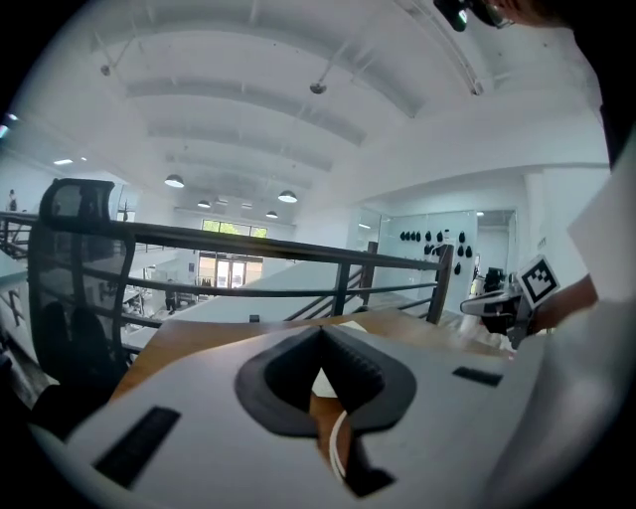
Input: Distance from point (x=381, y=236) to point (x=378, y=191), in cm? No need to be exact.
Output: About 216 centimetres, straight-line.
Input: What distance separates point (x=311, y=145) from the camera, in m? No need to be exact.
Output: Point (x=311, y=145) sits about 3.68 metres away.
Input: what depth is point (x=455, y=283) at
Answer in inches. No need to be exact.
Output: Point (x=455, y=283) sits about 116 inches away.
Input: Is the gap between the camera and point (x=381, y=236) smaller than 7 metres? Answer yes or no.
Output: yes
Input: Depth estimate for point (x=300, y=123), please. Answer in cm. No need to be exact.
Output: 290 centimetres or so.
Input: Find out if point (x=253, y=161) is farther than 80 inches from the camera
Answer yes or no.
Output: yes
